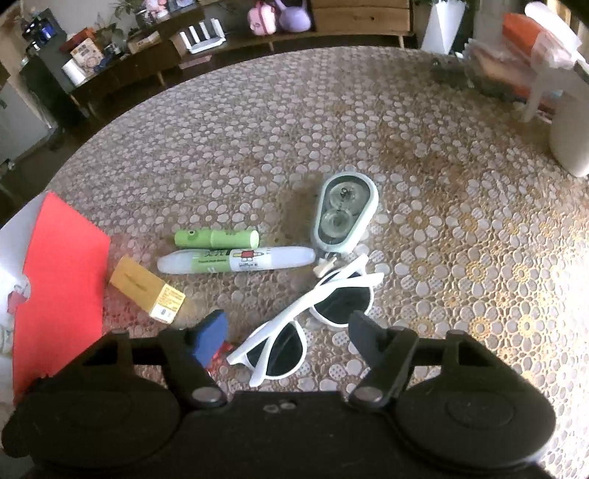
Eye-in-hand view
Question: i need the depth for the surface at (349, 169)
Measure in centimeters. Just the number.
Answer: 25

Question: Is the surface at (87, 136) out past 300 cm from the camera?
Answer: Nope

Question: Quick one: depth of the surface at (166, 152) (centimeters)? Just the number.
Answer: 33

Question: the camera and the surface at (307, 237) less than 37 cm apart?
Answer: Yep

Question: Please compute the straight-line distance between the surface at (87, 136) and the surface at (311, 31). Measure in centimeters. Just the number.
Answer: 177

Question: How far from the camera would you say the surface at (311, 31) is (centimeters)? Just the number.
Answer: 112

